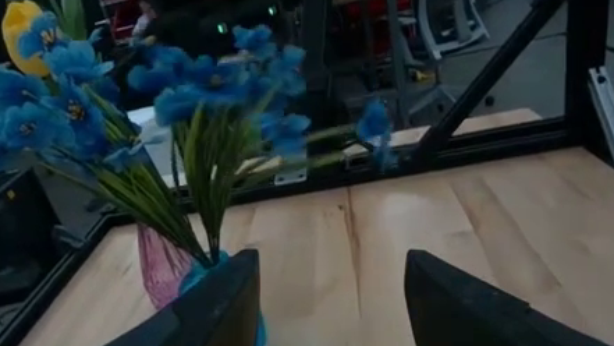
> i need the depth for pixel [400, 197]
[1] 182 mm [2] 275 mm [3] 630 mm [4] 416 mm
3
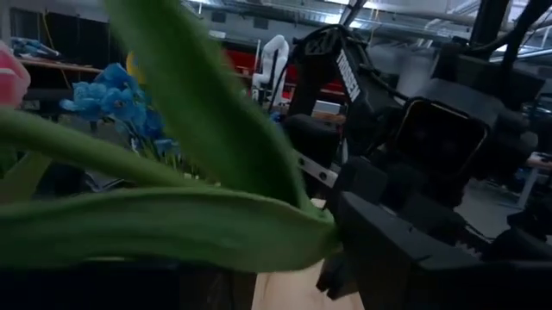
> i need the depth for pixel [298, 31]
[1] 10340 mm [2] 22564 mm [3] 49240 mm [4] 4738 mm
4
